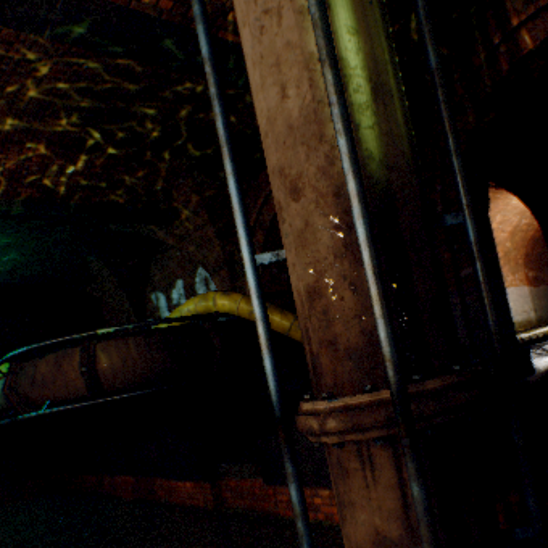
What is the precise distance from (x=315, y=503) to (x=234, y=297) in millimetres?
4052

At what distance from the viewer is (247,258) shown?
359cm

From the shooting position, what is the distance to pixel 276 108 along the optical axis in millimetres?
3369

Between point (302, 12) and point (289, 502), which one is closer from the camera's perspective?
point (302, 12)

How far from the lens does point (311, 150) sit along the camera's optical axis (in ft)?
10.4

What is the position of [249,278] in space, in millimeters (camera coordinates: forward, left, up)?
(3572, 145, -47)

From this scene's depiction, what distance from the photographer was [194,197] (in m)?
10.4

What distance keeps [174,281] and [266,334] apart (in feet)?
35.0

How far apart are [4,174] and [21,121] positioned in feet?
4.43

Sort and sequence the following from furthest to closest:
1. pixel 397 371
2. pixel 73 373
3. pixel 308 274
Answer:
pixel 73 373, pixel 308 274, pixel 397 371

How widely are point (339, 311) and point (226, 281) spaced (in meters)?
8.49

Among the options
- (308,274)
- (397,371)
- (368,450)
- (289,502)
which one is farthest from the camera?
(289,502)

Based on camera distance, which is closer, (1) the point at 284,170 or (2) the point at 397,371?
(2) the point at 397,371

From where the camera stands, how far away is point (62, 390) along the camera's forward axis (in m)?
8.72

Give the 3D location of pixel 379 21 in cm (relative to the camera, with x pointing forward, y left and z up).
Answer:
(341, -70, 157)

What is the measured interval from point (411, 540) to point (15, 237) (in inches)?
453

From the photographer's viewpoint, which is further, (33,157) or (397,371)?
(33,157)

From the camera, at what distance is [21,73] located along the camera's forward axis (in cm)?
668

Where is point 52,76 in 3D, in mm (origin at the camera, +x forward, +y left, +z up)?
(6784, 2503, 2235)

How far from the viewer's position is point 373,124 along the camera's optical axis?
3.15m

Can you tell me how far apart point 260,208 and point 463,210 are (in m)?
7.43

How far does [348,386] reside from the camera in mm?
2957

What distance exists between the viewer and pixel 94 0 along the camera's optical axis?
5.28 metres
